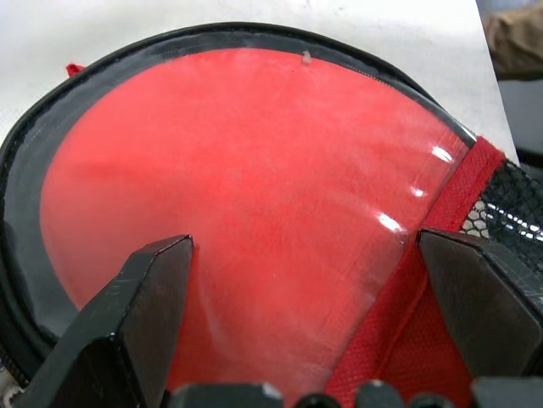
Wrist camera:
Estimate how far from the lens point [529, 233] is.
A) 199 millimeters
B) 110 millimeters

B)

At what distance from the camera does point [386, 264] appear?
A) 109 millimeters
B) 42 millimeters
C) 26 millimeters
D) 68 millimeters

A)

For this image, determine the depth of point [138, 153].
A) 63 millimeters
B) 128 millimeters
C) 260 millimeters
D) 31 millimeters

B)

depth of point [48, 144]
A) 192 millimeters
B) 58 millimeters
C) 129 millimeters
D) 86 millimeters

C)

Quick check: how far is point [48, 144] from point [493, 250]?
A) 106 millimeters
B) 213 millimeters
C) 150 millimeters
D) 75 millimeters

C)

What's the z-distance of point [493, 250] from the camera?
A) 50 millimeters
B) 73 millimeters
C) 34 millimeters

B)

Which is closest to the camera between point [152, 65] and point [183, 259]?
A) point [183, 259]
B) point [152, 65]

A)

